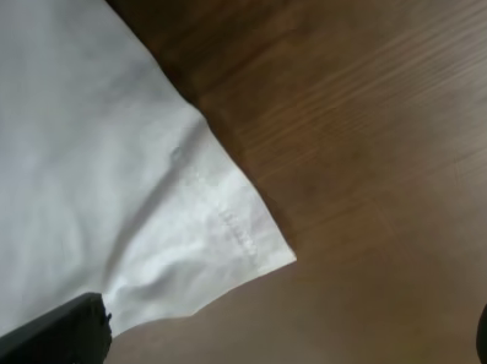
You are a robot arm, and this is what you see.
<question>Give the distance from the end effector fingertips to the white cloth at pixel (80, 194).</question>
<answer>I'd put it at 11.2cm.</answer>
